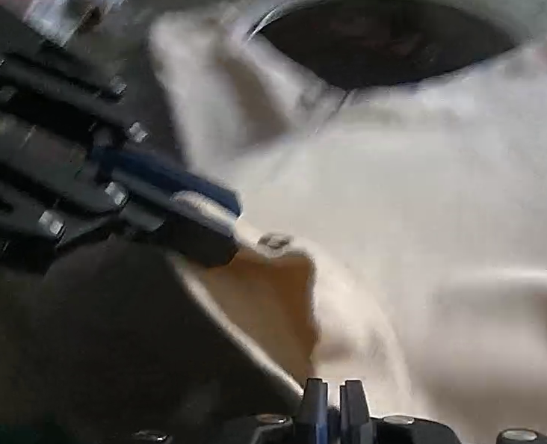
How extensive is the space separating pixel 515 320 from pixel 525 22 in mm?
344

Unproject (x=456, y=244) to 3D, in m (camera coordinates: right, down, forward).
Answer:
(0.090, 0.010, 0.260)

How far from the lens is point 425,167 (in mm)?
302

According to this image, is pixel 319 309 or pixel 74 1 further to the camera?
pixel 74 1

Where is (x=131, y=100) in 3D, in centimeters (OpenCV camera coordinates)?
(-10.6, -9.1, 39.3)

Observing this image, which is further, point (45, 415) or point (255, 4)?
point (255, 4)

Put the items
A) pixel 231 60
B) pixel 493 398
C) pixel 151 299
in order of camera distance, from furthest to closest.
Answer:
pixel 231 60
pixel 151 299
pixel 493 398

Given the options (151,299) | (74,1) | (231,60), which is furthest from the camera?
(74,1)

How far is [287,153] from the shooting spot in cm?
31.6

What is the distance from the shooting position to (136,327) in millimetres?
244

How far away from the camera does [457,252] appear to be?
0.838 ft

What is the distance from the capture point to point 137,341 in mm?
238

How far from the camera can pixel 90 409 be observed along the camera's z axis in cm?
21.6

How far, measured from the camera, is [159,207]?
19.3 cm

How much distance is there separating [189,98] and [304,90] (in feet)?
0.258

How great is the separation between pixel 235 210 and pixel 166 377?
0.250 ft

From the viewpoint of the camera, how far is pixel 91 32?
1.638 feet

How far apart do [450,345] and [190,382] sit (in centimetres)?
11.0

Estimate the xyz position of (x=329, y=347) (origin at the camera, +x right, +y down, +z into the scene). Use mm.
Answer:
(20, 45, 193)

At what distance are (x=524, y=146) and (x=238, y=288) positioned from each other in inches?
8.13

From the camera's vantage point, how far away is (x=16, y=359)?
0.783 feet

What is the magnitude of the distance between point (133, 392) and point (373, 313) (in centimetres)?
10.7

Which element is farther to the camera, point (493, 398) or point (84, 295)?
point (84, 295)
